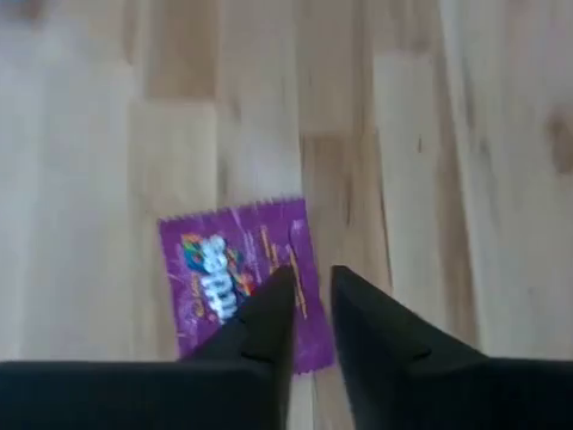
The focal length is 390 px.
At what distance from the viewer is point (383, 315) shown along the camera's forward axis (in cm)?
7.4

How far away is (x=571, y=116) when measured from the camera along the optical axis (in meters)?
0.226

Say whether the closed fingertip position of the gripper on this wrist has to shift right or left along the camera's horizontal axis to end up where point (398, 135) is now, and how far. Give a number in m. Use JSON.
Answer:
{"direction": "right", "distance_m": 0.052}

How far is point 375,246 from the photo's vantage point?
199 millimetres

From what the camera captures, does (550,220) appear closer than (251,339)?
No

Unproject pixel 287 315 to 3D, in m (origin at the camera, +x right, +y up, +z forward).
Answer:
(0.000, -0.019, 0.074)

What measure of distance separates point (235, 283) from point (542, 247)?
16.5 centimetres

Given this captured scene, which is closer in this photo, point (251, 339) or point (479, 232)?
point (251, 339)

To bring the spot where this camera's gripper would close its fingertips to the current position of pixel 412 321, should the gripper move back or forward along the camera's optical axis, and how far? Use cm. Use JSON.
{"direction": "back", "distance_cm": 3.8}

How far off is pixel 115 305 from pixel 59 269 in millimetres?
32

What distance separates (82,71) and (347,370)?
200 millimetres

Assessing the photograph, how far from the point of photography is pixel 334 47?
21.9 centimetres

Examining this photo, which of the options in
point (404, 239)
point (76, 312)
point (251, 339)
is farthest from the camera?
point (404, 239)

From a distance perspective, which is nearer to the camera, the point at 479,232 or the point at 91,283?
the point at 91,283

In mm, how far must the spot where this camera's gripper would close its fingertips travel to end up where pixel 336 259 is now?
88

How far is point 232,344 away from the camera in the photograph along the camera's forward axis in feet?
0.205

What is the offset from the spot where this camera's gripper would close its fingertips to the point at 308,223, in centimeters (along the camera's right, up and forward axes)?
(0.2, 1.5, 8.9)

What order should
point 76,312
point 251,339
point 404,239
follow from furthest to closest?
point 404,239
point 76,312
point 251,339

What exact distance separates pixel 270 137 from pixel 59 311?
0.133m

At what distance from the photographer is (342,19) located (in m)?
0.223

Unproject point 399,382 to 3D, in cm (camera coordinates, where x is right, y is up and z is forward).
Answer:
(1.8, -2.6, 6.0)

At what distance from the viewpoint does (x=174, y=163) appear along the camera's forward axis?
0.647 ft

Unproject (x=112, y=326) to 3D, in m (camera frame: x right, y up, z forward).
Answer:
(-0.082, -0.053, 0.180)

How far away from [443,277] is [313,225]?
0.238 feet

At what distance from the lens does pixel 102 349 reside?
0.581ft

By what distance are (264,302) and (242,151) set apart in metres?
0.134

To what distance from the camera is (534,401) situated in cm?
3.6
